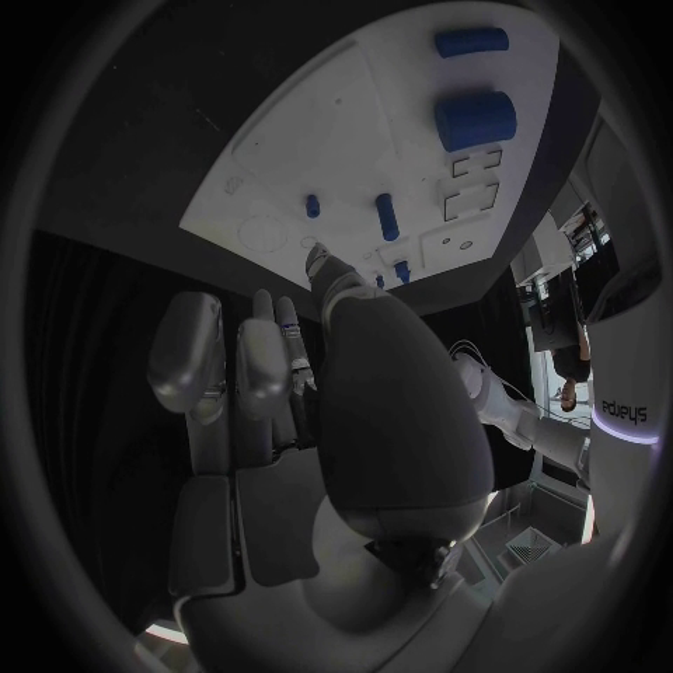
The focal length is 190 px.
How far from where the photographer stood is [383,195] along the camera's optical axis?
6.38 inches

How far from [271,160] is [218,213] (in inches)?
3.39

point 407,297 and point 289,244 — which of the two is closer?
point 289,244

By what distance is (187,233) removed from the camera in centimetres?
17.4

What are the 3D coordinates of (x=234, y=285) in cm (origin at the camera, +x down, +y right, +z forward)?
(-7.1, -17.0, 30.2)

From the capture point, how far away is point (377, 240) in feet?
0.810

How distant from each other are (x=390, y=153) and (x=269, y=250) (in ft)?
0.579

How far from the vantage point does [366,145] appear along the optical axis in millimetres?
116

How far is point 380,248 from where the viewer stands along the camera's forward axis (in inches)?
10.44

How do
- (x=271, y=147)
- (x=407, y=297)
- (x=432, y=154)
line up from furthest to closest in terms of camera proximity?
(x=407, y=297), (x=432, y=154), (x=271, y=147)

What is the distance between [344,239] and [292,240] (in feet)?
0.220

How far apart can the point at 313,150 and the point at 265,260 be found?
0.164m

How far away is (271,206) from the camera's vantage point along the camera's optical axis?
17.2 centimetres

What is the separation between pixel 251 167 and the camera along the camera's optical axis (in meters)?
0.118

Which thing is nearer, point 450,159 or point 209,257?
point 450,159

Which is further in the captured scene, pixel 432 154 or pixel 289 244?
pixel 289 244

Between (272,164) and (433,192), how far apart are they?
17.4 centimetres

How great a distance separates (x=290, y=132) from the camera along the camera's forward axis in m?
0.100

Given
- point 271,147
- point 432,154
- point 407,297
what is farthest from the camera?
point 407,297

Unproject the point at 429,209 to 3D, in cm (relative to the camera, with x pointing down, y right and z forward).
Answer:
(-12.6, 12.3, 19.8)

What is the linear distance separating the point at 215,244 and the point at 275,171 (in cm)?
13.1

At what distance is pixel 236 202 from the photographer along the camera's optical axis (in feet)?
0.514

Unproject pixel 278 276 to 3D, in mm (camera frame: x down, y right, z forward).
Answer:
(-80, -90, 306)
